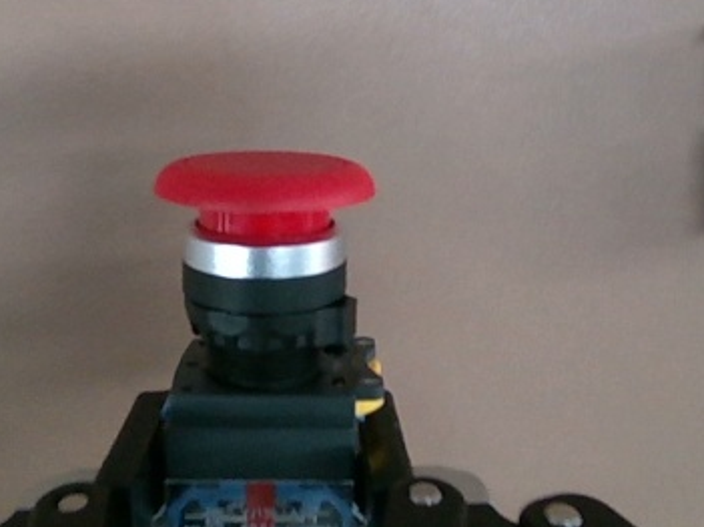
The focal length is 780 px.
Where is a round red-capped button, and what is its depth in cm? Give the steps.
Location: (259, 197)
Edge pixels: (165, 198), (368, 198)
Size in the image = 368 - 165 = 203 px
Physical size ≈ 3.5 cm
Distance = focal length · physical size / size in the image = 780 · 3.5 / 203 = 13.4 cm
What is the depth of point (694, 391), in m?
0.305
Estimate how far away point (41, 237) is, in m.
0.289
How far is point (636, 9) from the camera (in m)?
0.279
